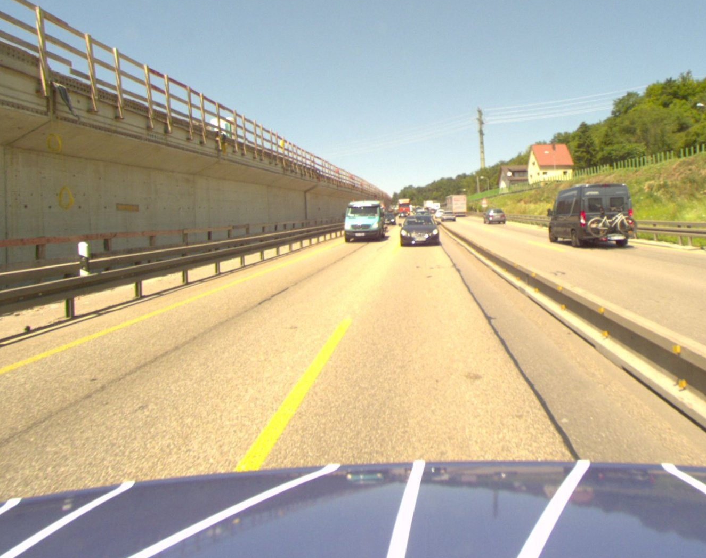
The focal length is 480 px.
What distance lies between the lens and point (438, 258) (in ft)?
55.8

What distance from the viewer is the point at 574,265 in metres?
13.2

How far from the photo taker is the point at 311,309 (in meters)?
9.06

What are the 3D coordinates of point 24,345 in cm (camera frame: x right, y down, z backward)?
(-452, 87, -774)

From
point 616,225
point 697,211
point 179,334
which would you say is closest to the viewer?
point 179,334

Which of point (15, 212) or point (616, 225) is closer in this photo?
point (15, 212)

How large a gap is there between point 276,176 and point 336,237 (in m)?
6.05

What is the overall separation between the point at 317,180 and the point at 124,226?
24.4 m

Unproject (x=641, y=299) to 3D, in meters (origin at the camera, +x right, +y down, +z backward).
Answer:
(5.15, 0.38, -8.09)

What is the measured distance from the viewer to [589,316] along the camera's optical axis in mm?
5195

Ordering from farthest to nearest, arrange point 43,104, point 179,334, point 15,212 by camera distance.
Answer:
point 15,212
point 43,104
point 179,334

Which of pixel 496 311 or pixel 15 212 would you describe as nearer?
pixel 496 311

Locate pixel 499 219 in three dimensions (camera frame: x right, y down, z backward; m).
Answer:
(14.60, -5.76, -45.71)

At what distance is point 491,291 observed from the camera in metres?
9.80

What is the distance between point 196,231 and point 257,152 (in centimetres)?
861

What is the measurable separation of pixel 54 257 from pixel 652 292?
14454 millimetres

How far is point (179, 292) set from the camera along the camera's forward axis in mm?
12098

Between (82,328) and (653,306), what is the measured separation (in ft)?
30.5

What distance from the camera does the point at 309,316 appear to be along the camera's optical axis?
846cm

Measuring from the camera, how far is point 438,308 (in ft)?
27.8

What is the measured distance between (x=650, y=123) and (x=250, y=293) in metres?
78.4

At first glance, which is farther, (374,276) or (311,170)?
(311,170)

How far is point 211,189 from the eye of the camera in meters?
23.2
